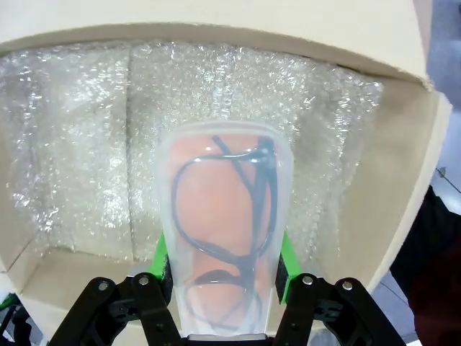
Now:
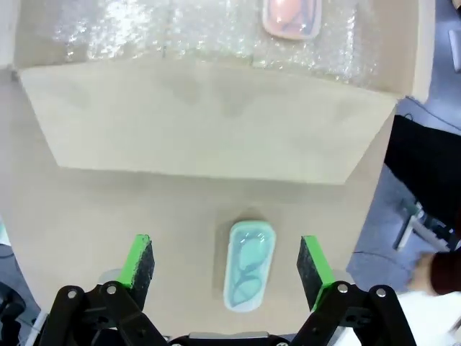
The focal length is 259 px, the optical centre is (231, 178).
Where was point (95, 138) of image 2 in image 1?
hidden
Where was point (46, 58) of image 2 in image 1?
[35, 261]
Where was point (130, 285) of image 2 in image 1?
on the gripper
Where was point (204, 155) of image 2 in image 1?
hidden
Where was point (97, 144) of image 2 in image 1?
hidden
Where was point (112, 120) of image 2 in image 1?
hidden
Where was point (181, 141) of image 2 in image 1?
hidden
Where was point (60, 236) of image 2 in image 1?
hidden
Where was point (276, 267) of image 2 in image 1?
out of view
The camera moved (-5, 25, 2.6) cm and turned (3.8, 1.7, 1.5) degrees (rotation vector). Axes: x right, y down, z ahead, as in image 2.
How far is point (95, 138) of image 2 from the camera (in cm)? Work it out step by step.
Match in image 1: hidden, so can't triangulate
Depth by eye: about 22.8 cm
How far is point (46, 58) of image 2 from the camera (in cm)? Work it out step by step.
Match in image 1: (35, 261)
Lens distortion: too large to triangulate
Depth by eye: about 20.3 cm
